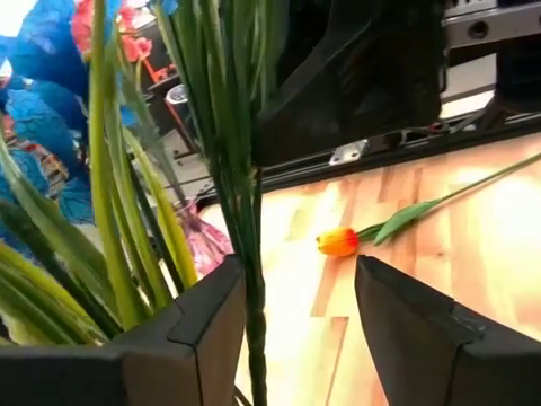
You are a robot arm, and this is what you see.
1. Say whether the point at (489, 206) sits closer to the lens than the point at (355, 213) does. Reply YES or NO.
YES
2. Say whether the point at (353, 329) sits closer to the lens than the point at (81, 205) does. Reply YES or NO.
NO
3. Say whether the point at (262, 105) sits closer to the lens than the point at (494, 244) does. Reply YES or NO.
YES
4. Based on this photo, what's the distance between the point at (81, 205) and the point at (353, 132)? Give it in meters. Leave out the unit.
0.090
